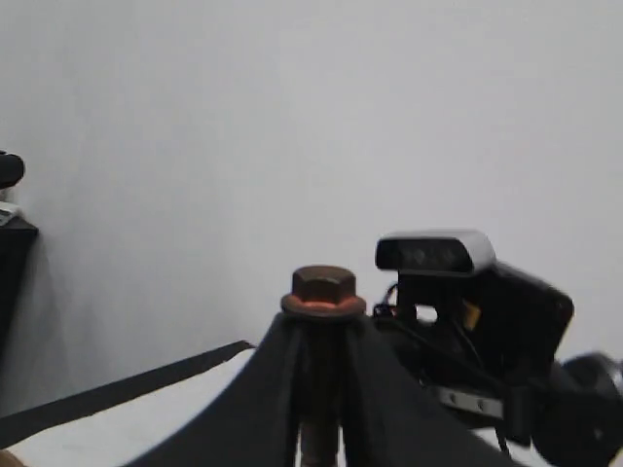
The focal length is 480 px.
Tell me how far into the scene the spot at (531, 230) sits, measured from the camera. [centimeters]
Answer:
62.6 centimeters
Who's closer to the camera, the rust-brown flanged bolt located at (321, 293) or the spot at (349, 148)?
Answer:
The rust-brown flanged bolt located at (321, 293)
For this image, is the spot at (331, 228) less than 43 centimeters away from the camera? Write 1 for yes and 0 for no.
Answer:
0
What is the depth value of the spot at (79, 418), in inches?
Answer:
24.5 inches
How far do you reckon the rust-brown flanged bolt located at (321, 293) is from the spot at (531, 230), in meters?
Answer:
0.588 meters
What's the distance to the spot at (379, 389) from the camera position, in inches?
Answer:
3.2 inches
